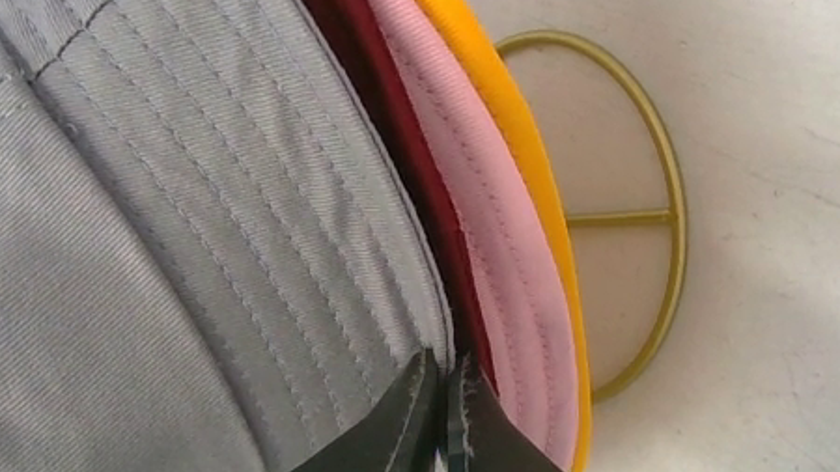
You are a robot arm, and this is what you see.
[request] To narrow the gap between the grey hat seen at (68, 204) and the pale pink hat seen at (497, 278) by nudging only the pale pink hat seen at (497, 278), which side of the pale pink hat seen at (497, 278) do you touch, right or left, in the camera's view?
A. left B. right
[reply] B.
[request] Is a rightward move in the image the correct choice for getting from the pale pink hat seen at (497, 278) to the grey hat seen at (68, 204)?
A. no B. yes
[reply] A.
